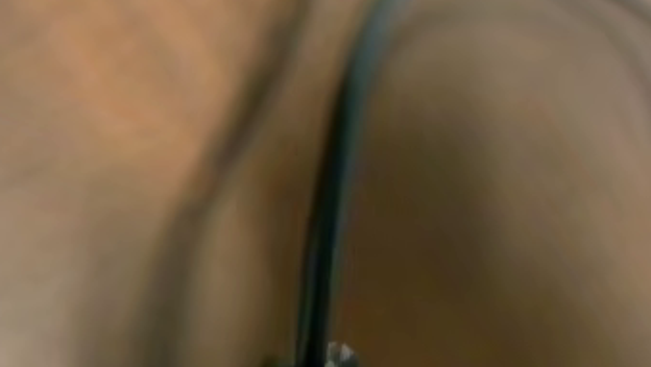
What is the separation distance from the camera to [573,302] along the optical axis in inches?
6.92

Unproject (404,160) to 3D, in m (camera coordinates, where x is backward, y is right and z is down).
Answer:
(-0.161, 0.020, -0.006)

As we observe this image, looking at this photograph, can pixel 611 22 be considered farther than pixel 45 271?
Yes

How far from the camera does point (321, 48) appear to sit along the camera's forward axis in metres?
0.158

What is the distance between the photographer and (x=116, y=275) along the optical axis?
0.126 metres

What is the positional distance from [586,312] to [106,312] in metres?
0.129

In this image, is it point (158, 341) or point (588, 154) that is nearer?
point (158, 341)

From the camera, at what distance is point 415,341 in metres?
0.152

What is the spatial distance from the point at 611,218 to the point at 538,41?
0.187 ft

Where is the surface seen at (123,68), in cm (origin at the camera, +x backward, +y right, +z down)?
(-13.5, -4.5, -2.5)

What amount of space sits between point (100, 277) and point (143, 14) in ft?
0.196

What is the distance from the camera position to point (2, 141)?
0.121m

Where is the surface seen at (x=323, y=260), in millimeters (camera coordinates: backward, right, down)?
(-146, -1, 18)

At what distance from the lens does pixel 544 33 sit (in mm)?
192

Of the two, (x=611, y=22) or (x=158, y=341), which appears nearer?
(x=158, y=341)

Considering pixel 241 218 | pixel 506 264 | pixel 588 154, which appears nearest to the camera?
pixel 241 218

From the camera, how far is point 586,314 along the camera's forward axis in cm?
17.7

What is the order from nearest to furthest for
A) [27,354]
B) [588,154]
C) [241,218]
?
[27,354]
[241,218]
[588,154]

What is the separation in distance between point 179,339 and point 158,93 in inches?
2.12

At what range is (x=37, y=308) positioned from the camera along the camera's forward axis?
118 millimetres

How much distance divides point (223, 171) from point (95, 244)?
1.27 inches

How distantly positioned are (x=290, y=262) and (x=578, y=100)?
107 millimetres

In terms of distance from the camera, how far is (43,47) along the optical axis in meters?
0.129
